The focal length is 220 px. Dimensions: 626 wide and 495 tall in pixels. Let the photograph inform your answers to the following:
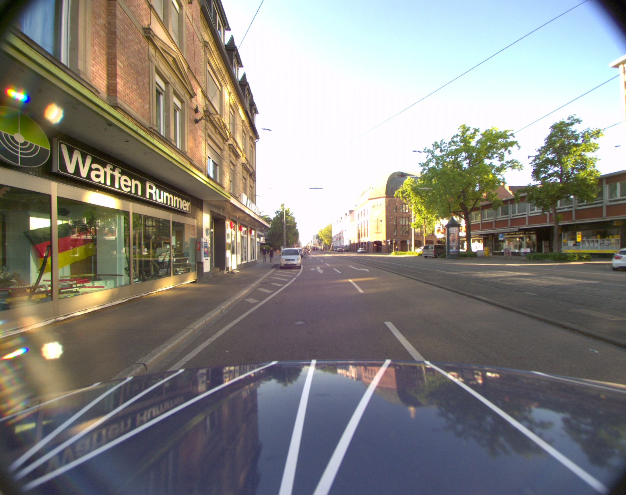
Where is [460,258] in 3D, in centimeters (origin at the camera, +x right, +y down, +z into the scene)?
(1854, 109, 2784)

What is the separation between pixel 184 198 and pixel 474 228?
41.4 m

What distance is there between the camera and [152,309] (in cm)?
592

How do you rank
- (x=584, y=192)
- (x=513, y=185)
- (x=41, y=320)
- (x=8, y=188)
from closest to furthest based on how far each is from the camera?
1. (x=8, y=188)
2. (x=41, y=320)
3. (x=584, y=192)
4. (x=513, y=185)

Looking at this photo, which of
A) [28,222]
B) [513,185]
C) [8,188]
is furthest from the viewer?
[513,185]

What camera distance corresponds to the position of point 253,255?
20.3 meters

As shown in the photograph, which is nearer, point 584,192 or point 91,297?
point 91,297

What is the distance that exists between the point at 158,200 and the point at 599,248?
3777 centimetres

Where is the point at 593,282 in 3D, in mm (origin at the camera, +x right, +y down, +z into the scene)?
(11210, 1319, 8835)

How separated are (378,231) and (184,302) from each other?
2441 inches

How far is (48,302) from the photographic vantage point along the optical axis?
4.47 metres

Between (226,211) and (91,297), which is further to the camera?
(226,211)

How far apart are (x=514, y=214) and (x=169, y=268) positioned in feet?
128

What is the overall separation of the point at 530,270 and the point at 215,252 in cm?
2069

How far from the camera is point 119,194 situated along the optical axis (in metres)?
5.28

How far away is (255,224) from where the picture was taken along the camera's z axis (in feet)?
59.9

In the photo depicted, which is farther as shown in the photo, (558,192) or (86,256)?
(558,192)

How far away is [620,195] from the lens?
787 inches

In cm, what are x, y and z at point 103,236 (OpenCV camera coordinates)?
(-529, -35, 553)

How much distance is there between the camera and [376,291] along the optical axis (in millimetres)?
8095

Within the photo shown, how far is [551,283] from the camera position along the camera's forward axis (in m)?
8.77

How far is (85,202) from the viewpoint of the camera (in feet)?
15.1

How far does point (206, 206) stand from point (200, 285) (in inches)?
147
